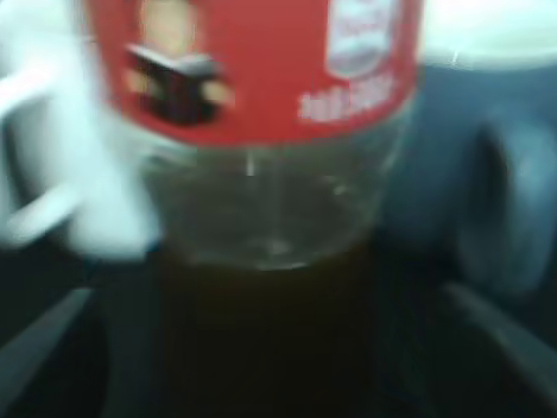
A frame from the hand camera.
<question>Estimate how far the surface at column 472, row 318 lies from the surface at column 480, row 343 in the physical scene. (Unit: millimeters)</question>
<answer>6 mm</answer>
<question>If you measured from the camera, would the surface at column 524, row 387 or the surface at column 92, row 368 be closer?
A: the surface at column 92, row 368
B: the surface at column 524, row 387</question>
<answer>B</answer>
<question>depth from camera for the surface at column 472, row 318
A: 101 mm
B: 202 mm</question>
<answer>A</answer>
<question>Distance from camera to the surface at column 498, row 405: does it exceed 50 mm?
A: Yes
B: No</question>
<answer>A</answer>
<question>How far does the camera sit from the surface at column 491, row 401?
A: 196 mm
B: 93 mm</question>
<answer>B</answer>
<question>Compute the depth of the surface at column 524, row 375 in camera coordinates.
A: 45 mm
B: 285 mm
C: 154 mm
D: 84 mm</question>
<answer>D</answer>
